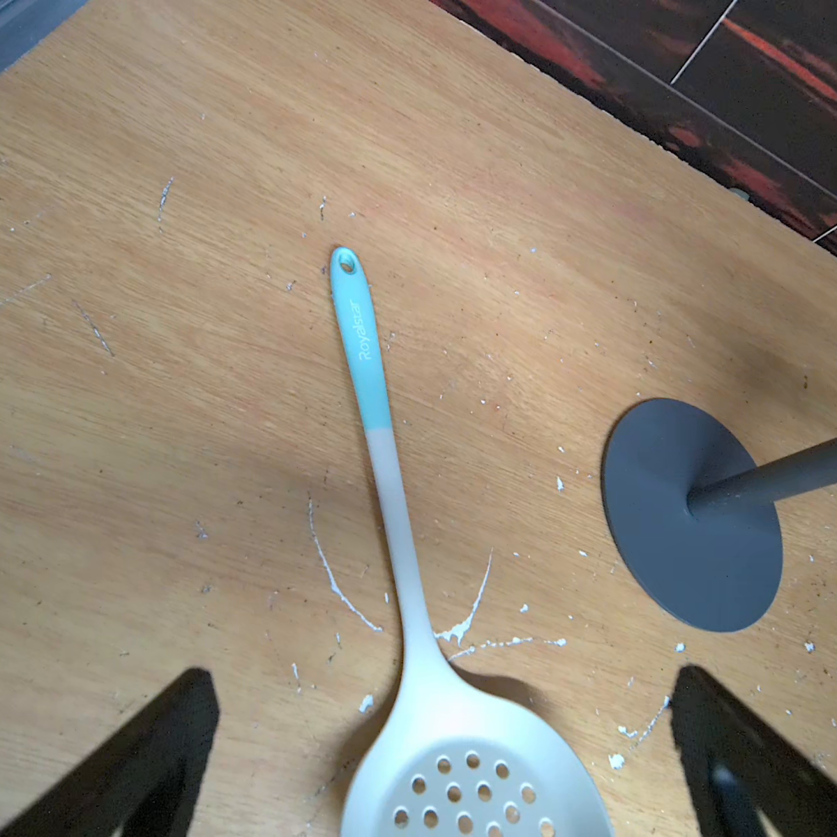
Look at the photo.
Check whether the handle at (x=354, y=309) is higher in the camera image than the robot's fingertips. Yes.
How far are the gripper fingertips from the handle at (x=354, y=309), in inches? The handle at (x=354, y=309) sits 7.9 in from the gripper's fingertips.
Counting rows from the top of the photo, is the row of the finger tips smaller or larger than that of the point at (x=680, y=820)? The row number is smaller for the finger tips.
